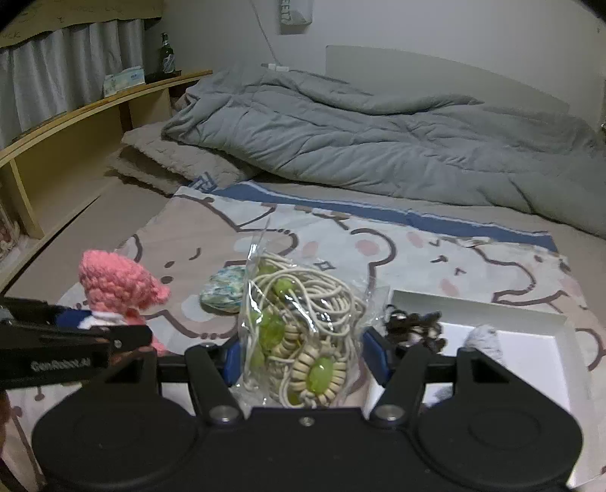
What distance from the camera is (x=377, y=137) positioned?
29.89 inches

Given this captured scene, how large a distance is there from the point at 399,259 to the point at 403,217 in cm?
15.9

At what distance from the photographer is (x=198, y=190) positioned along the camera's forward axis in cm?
68.8

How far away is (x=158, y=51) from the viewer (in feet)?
3.166

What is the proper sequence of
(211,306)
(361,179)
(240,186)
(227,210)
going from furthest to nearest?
(361,179)
(240,186)
(227,210)
(211,306)

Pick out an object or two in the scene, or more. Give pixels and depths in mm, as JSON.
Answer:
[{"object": "white tray", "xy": [530, 314], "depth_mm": 325}, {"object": "blue-patterned pouch", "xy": [224, 289], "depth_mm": 402}]

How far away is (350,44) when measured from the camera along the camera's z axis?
0.913m

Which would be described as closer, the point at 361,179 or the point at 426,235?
the point at 426,235

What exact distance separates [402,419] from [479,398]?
0.022m

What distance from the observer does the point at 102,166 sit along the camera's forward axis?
0.885 meters

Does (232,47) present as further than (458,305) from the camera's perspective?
Yes

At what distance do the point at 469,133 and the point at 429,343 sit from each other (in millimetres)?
791

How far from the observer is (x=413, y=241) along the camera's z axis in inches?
20.71

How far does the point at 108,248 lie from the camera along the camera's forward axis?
1.778ft

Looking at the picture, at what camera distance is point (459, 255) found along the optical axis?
0.498 meters

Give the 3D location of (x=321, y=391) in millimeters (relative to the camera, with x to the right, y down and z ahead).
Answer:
(5, 58, 116)

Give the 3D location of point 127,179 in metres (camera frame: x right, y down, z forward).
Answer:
(-0.624, -0.283, 0.786)

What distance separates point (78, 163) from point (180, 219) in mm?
699
